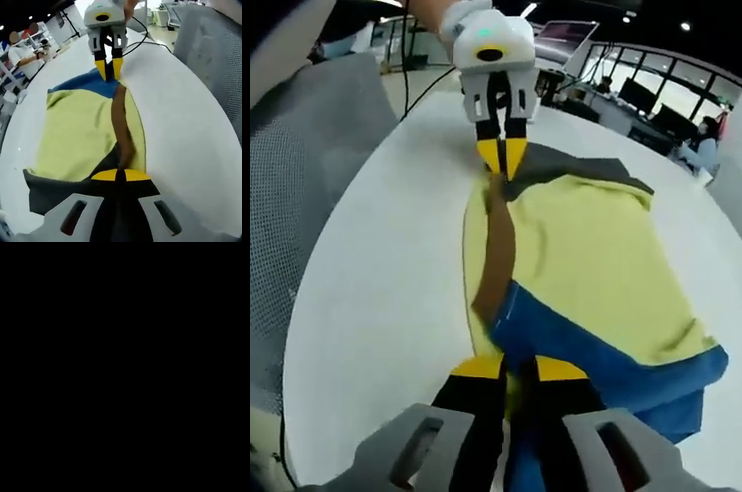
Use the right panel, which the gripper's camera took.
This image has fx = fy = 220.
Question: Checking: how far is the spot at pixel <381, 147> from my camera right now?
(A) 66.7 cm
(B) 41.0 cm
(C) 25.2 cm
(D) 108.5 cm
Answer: (C) 25.2 cm

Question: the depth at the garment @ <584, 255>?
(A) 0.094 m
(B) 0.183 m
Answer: (B) 0.183 m

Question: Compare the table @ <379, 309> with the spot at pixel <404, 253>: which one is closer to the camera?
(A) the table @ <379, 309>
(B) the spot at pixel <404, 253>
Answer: (A) the table @ <379, 309>

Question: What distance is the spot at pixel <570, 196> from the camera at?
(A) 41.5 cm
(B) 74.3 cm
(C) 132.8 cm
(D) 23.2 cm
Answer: (D) 23.2 cm

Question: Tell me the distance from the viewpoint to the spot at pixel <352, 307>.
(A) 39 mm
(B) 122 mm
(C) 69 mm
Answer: (B) 122 mm

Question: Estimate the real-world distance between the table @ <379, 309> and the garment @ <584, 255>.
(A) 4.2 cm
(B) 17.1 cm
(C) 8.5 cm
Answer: (B) 17.1 cm

